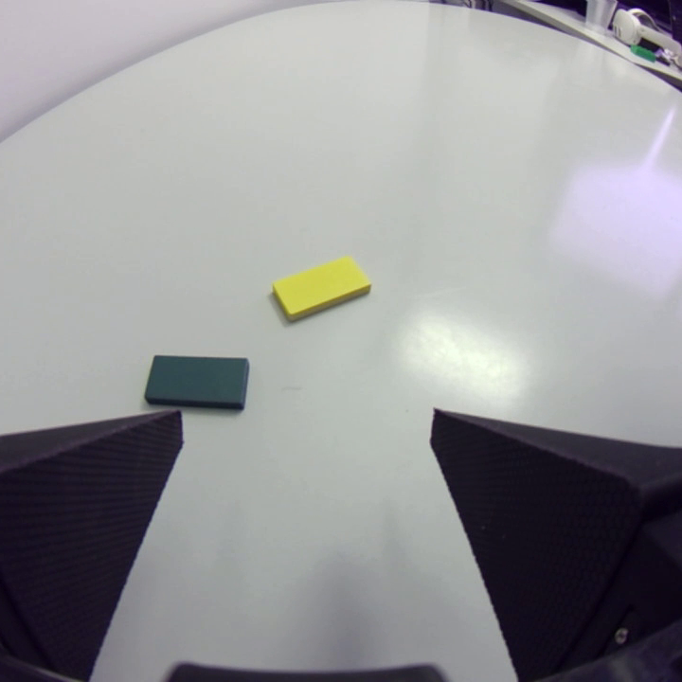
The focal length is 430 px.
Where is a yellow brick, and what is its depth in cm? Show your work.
Position in the image: (332, 282)
Opposite edges: (279, 302), (362, 272)
Apparent size = √((362 − 279)² + (302 − 272)²) = 88 px
True size ≈ 4.2 cm
Depth = focal length × true size ÷ apparent size = 430 × 4.2 ÷ 88 = 20.5 cm
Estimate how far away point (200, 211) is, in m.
0.245
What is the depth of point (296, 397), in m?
0.170
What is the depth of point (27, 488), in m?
0.044
